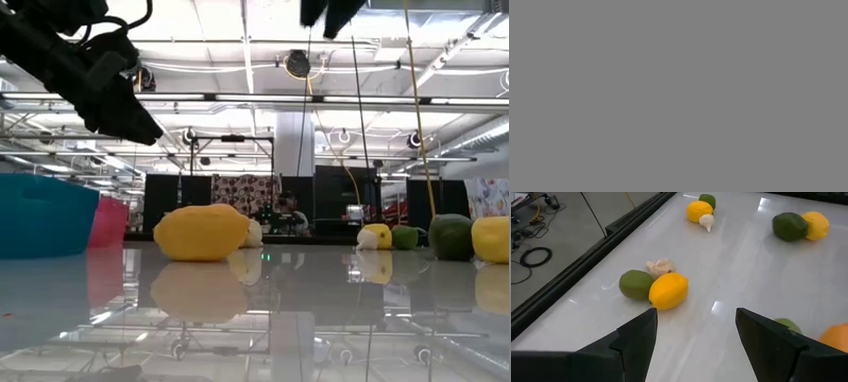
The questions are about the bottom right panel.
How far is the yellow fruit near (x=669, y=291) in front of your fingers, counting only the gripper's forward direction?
14 cm
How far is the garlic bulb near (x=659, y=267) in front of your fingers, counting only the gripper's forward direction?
19 cm
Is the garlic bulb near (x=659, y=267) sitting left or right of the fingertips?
left
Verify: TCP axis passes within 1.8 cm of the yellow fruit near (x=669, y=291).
no
